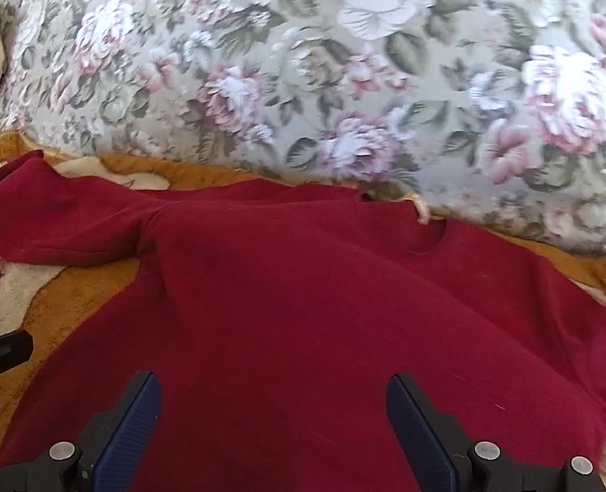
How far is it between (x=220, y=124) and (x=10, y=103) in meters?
0.461

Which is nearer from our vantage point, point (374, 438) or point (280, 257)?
point (374, 438)

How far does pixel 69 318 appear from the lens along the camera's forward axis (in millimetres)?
234

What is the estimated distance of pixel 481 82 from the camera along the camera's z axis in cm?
30.9

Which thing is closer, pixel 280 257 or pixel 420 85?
pixel 280 257

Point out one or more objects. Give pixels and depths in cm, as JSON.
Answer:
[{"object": "big floral duvet", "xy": [382, 46], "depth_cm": 32.7}]

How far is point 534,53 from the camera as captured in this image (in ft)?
0.930

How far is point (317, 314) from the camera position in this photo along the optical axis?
0.215 meters

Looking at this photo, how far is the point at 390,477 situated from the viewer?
0.147 meters

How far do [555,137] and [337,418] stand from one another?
1.130 feet

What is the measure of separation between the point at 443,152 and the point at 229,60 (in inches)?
9.98

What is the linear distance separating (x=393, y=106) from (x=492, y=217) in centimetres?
15.6

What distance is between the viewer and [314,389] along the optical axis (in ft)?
0.616

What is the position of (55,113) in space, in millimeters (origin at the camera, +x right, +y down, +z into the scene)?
(-390, -229, 453)

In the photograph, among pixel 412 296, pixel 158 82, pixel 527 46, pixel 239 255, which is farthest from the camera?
pixel 158 82

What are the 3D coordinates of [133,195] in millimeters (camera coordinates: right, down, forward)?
(-153, -49, 302)

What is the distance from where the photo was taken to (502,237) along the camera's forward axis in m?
0.344

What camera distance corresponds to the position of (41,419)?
15.0 cm
